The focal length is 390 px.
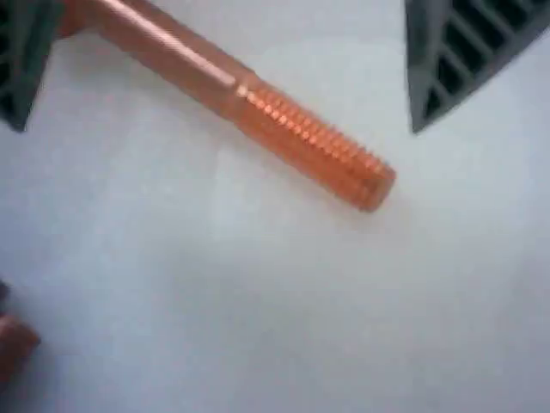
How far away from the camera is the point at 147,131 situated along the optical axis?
148 mm

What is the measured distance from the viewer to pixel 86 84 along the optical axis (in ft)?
0.471

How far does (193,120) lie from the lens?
14.6cm

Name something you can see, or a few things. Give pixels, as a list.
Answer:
- lone copper-coloured threaded bolt (258, 103)

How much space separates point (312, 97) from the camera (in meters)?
0.144

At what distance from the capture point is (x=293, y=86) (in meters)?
0.143
